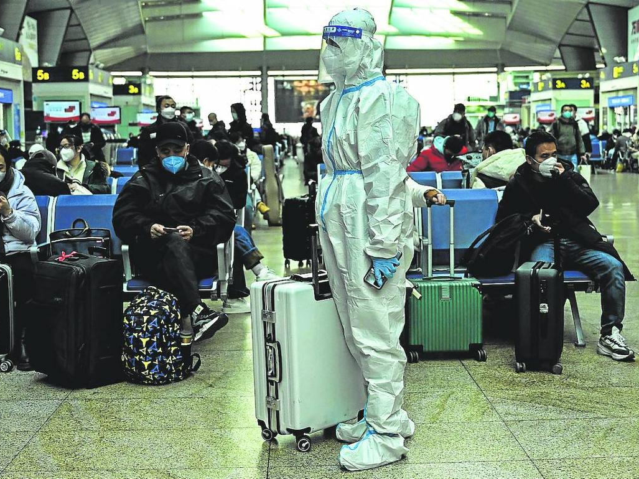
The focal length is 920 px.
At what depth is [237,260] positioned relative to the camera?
682cm

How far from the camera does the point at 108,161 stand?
18940 millimetres

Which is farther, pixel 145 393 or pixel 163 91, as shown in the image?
pixel 163 91

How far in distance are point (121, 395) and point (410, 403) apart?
1.48 meters

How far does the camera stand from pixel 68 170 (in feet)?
30.0

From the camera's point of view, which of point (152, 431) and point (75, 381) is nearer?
point (152, 431)

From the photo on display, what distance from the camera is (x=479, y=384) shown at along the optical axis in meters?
4.81

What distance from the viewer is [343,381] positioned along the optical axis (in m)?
3.87

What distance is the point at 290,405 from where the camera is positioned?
3750 mm

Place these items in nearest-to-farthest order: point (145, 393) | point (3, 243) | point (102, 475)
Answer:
point (102, 475)
point (145, 393)
point (3, 243)

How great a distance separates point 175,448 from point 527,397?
177 cm

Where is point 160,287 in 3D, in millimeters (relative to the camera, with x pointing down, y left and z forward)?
(291, 962, 5566)

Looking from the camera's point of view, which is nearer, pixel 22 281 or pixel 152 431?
pixel 152 431

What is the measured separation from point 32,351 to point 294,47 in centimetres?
5363

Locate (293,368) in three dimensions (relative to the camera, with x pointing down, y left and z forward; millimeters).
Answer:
(522, 106, 3718)

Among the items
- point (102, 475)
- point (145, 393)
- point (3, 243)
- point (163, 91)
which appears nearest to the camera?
point (102, 475)

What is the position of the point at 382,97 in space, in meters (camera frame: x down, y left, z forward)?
(-0.53, -0.24, 3.45)

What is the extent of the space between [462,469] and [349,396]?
624 millimetres

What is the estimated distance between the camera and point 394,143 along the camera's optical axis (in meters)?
3.48

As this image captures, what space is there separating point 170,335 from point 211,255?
0.88 metres

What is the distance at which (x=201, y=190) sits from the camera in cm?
570

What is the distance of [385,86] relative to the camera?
11.6 feet

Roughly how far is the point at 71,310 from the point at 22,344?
816 mm
